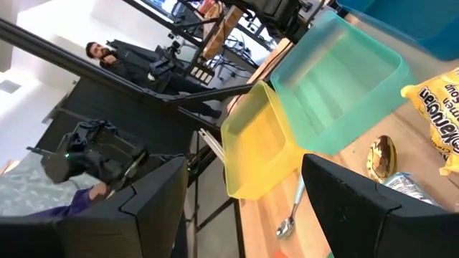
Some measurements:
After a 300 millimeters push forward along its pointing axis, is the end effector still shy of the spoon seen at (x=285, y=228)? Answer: nope
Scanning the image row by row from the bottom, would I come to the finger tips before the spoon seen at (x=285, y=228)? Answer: nope
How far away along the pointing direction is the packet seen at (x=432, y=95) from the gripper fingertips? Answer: about 167 millimeters
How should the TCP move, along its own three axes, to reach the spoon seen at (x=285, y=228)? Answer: 92 millimeters right / 258 millimeters down / 230 millimeters forward
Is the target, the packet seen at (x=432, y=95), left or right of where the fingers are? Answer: right
